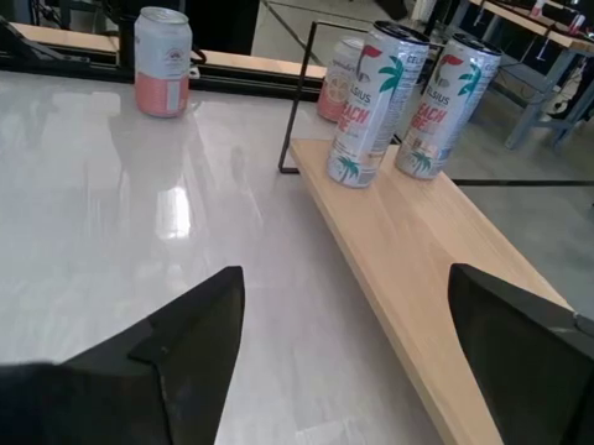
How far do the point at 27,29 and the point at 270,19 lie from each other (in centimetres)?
384.4

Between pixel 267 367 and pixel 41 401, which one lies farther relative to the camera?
pixel 267 367

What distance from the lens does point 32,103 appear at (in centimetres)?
49.2

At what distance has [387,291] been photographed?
324 millimetres

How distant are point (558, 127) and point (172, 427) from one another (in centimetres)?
411.9

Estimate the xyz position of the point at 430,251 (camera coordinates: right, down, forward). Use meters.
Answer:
(0.126, 0.027, 0.377)

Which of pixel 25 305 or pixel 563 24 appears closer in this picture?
pixel 25 305

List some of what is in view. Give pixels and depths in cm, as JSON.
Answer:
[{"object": "pink can", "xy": [338, 68], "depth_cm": 59.9}]

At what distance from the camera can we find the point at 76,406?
4.2 cm

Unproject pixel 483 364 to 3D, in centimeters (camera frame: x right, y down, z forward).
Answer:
(4.2, 3.2, 8.8)

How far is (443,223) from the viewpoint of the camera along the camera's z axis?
0.42 meters

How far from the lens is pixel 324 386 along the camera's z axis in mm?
298

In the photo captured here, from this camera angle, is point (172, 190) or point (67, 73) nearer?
point (172, 190)

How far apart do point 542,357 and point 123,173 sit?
434 mm

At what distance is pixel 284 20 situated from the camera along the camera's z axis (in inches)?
160.42

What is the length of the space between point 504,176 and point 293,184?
2.62 m

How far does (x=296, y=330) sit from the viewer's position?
1.081 ft

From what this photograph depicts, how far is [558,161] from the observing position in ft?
10.38
